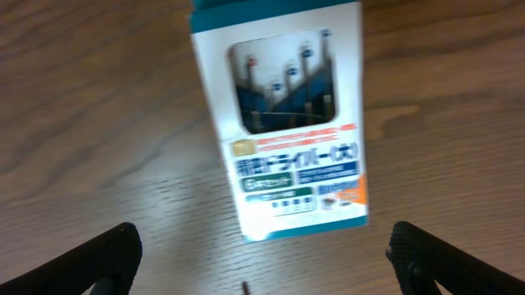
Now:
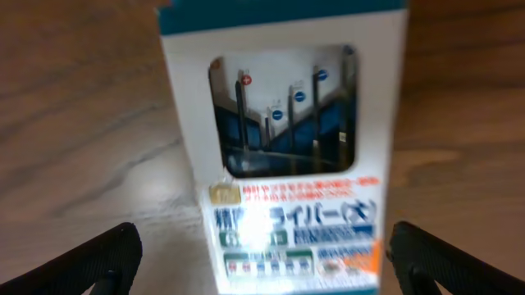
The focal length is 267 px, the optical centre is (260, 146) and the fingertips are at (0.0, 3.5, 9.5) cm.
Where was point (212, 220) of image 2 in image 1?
[235, 170]
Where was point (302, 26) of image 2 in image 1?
[289, 18]
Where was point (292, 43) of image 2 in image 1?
[284, 31]
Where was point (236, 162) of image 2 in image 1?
[251, 122]
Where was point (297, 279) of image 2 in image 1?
[303, 214]
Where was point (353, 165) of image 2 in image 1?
[336, 115]
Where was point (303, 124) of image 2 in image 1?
[298, 92]
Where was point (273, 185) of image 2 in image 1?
[279, 137]
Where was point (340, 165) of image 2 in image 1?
[326, 117]
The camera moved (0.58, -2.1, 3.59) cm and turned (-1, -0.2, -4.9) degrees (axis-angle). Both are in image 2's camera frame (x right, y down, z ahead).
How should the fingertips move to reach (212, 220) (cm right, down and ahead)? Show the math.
Match in image 1: (235, 170)
Lens distortion: small
Without the rotation = (235, 170) rotated by (1, 0.2, 4.9) degrees = (234, 163)
Disparity in y = 163 - 220 = -57 px
Pixels from centre = 163 - 146 = 17 px
Depth = (focal length * move down - pixels from centre * move ahead) / disparity = (267 * (-2.1) - 17 * 3.59) / (-57) = (-560.7 - 61.03) / (-57) = -621.73 / (-57) = 10.9 cm
Right of the camera = (x - centre x) * depth / focal length = (212 - 260) * 10.9 / 267 = -2.0 cm
Down from the camera = (y - centre y) * depth / focal length = (220 - 146) * 10.9 / 267 = 3.0 cm
Offset = (right, down, depth) - fingertips = (-2.0, 3.0, 10.9) - (0.0, 3.5, 9.5) = (-2.0, -0.5, 1.4) cm
Between the fingers? maybe
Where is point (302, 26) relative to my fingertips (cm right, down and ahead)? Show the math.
Match in image 1: (289, 18)
Lens distortion: small
Without the rotation = (289, 18) rotated by (1, 0.2, 4.9) degrees = (301, 15)
Disparity in y = 15 - 26 = -11 px
Pixels from centre = 15 - 146 = -131 px
Depth = (focal length * move down - pixels from centre * move ahead) / disparity = (267 * (-2.1) - (-131) * 3.59) / (-11) = (-560.7 - (-470.29)) / (-11) = -90.41 / (-11) = 8.2 cm
Right of the camera = (x - centre x) * depth / focal length = (302 - 260) * 8.2 / 267 = 1.3 cm
Down from the camera = (y - centre y) * depth / focal length = (26 - 146) * 8.2 / 267 = -3.7 cm
Offset = (right, down, depth) - fingertips = (1.3, -3.7, 8.2) - (0.0, 3.5, 9.5) = (1.3, -7.2, -1.3) cm
Between the fingers? no
